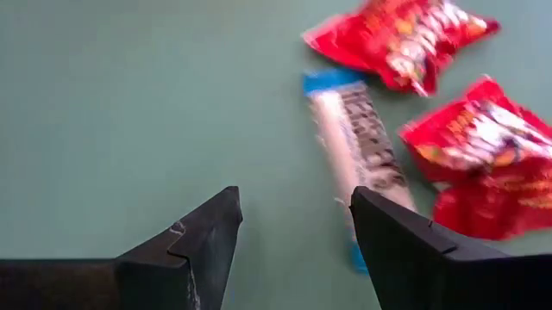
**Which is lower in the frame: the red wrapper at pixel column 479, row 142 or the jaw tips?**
The jaw tips

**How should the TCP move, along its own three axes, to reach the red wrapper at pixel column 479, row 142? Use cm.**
Right 7.1 cm, then up 2.2 cm, then forward 0.9 cm

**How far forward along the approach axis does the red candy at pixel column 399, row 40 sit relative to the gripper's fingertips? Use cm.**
~5.0 cm

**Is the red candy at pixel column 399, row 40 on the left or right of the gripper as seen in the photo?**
Right

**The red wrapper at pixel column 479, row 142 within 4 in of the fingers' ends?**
Yes

